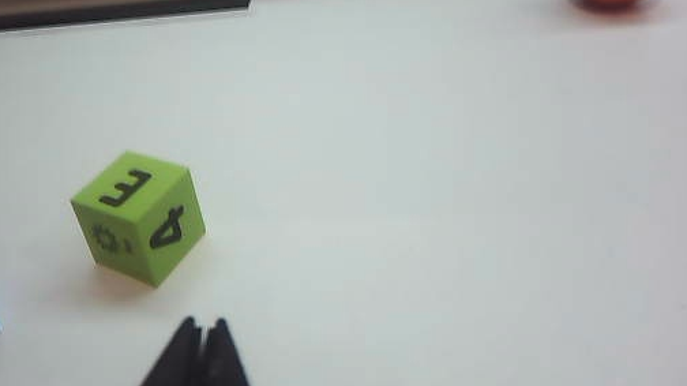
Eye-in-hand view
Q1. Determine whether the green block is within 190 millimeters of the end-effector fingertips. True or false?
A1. false

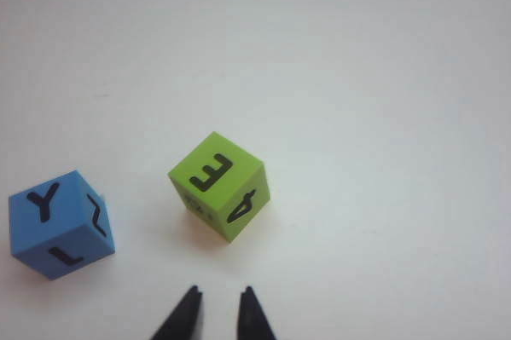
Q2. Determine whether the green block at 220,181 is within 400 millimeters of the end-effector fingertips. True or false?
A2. true

